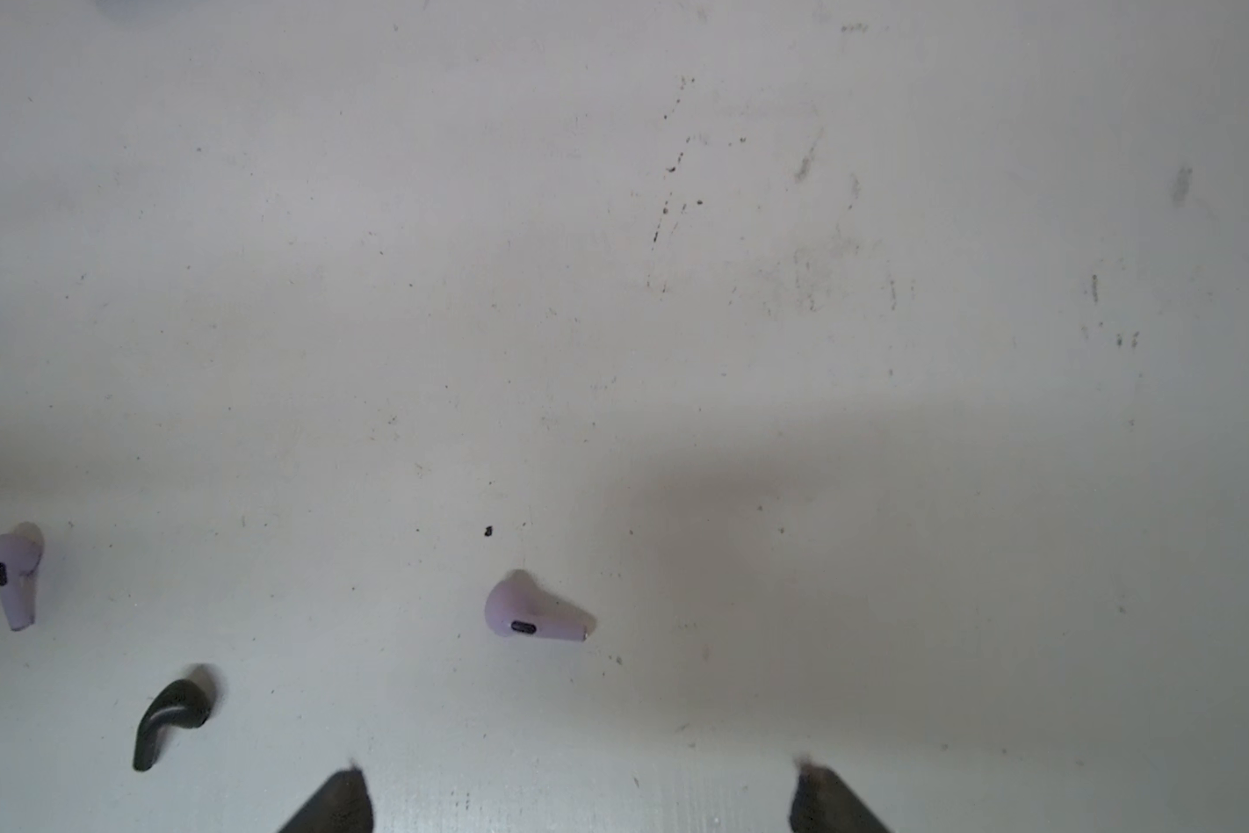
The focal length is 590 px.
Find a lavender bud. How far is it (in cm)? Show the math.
Pixel: (532, 614)
Edge pixels: (492, 590), (570, 641)
Apparent span = √((570 - 492)² + (641 - 590)²) = 93 px
Physical span ≈ 3.1 cm
Depth = focal length × physical span / apparent span = 590 × 3.1 / 93 = 19.7 cm
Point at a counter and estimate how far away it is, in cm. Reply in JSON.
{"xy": [902, 412], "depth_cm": 19.0}
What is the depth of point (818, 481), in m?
0.19
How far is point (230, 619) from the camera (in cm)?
20.9
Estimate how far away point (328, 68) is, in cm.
25.2
